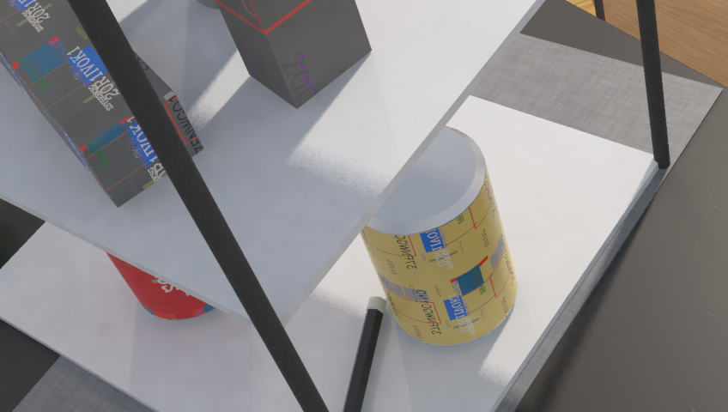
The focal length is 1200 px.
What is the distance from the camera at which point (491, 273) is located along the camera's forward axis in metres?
0.640

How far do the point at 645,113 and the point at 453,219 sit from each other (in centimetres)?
21.8

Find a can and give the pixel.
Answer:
[444,246]

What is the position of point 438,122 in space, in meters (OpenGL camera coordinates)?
(0.031, 0.035, -0.504)

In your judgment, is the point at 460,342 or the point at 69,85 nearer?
the point at 69,85

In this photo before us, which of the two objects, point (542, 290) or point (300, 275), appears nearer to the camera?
point (300, 275)

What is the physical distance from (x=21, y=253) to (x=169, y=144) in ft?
1.547

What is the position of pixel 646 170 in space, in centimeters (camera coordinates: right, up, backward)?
(16.9, 2.1, -71.8)

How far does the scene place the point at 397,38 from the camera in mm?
545

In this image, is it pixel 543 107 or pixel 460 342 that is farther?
pixel 543 107

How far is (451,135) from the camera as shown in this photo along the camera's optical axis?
624mm

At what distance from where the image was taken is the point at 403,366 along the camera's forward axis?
2.210 ft

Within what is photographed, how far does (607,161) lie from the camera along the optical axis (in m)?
0.730

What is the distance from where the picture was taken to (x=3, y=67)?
1.991 ft

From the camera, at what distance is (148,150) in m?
0.512

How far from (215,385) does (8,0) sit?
0.251 metres

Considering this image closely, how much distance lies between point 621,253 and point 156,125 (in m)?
0.393

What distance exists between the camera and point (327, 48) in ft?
1.719
